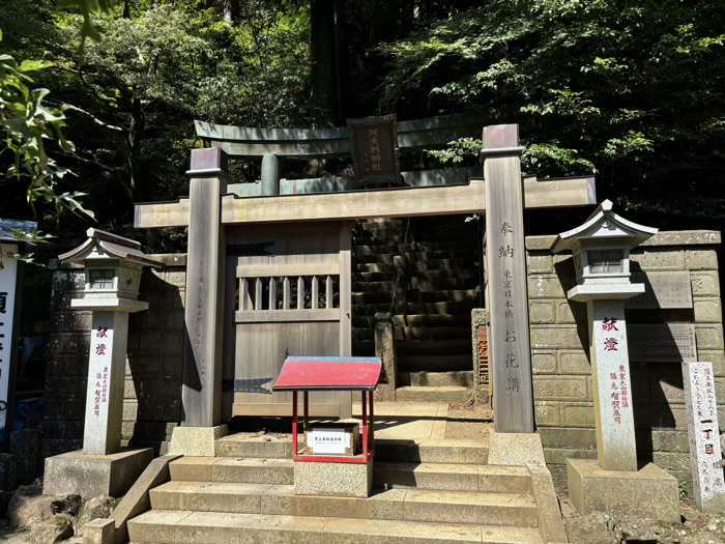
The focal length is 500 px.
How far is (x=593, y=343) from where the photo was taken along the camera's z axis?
5738 millimetres

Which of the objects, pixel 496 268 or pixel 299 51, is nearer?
pixel 496 268

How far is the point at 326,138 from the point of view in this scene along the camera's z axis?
412 inches

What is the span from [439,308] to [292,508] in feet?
24.8

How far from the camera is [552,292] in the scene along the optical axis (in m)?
6.42

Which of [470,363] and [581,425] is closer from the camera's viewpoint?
[581,425]

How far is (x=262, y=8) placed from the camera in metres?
17.2

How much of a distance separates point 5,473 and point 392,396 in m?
6.10

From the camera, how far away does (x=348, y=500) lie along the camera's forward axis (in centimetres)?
538

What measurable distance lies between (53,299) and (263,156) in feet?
16.1

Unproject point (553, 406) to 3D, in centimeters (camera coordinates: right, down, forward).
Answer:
(238, 167, 623)

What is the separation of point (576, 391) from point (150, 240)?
1178 centimetres

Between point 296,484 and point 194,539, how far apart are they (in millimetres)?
1166

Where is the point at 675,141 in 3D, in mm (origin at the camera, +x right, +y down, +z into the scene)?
(5823, -2425, 9312)

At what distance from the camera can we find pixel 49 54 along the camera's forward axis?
39.7 feet

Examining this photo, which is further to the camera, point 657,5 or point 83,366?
point 657,5

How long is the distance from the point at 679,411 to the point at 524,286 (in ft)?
7.75

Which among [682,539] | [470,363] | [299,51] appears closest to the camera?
[682,539]

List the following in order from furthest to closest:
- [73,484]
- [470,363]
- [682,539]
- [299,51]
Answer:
1. [299,51]
2. [470,363]
3. [73,484]
4. [682,539]

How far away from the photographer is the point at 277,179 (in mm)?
10414

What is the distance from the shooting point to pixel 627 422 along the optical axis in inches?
219

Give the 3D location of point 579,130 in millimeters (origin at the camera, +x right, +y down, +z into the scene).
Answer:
(3951, -2584, 9125)

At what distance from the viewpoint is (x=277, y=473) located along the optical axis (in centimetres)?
605
